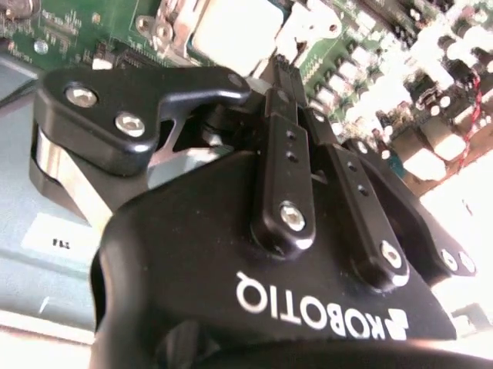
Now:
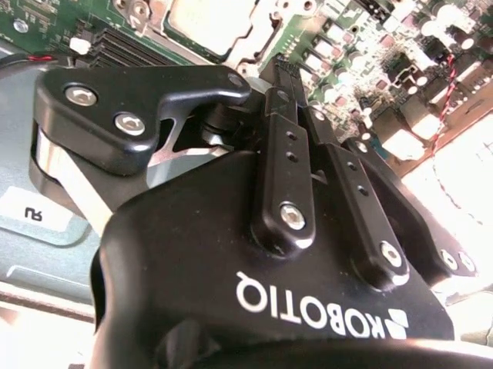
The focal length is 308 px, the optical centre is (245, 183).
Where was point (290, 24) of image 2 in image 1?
[315, 46]
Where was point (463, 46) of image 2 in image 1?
[488, 68]
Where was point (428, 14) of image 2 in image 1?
[454, 36]
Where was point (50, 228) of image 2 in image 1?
[78, 261]
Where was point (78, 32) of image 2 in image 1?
[98, 52]
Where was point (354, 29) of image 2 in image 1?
[378, 50]
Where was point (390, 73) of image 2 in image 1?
[413, 93]
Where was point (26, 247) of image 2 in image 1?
[56, 281]
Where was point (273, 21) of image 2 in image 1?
[298, 43]
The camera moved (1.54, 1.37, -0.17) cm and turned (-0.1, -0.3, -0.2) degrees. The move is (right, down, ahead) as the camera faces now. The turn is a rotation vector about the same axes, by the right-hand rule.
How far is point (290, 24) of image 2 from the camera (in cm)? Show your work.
In image 1: (315, 46)
Lens distortion: small
Corrected for the turn = (315, 46) rotated by (0.1, 0.3, 0.2) degrees = (317, 45)
Parallax in x = 317 - 290 = 27 px
Pixels from centre = 317 - 245 = 72 px
Depth = (focal length * move right - pixels from centre * move ahead) / parallax = (308 * 1.54 - 72 * (-0.17)) / 27 = (474.32 - (-12.24)) / 27 = 486.56 / 27 = 18.0 cm
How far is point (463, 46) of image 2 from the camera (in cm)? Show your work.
In image 1: (488, 68)
Lens distortion: small
Corrected for the turn = (488, 68) rotated by (0.1, 0.3, 0.2) degrees = (491, 68)
Parallax in x = 491 - 463 = 28 px
Pixels from centre = 491 - 245 = 246 px
Depth = (focal length * move right - pixels from centre * move ahead) / parallax = (308 * 1.54 - 246 * (-0.17)) / 28 = (474.32 - (-41.82)) / 28 = 516.14 / 28 = 18.4 cm
